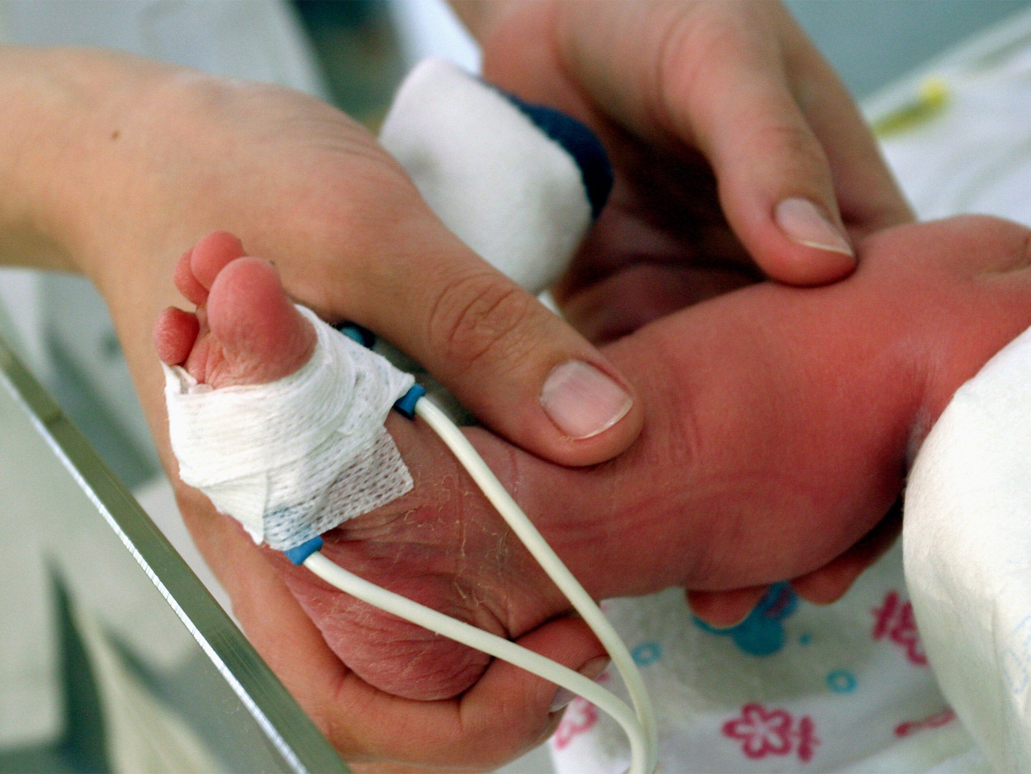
What distance separates the white plastic tube at (548,565) from the camera? No need to be exact. Reply in plain English. Answer: That's 207 millimetres.
